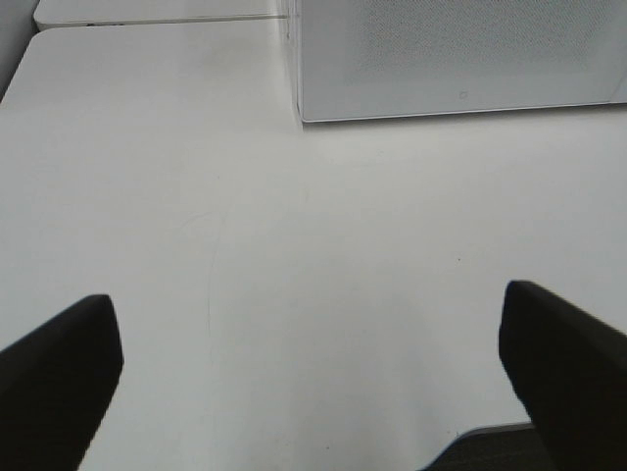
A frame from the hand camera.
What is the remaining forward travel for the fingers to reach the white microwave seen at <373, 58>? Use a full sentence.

The remaining forward travel before the fingers are even with the white microwave seen at <373, 58> is 39.2 cm.

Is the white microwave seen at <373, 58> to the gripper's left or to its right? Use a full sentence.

To line up with the white microwave seen at <373, 58>, the gripper must shift right.

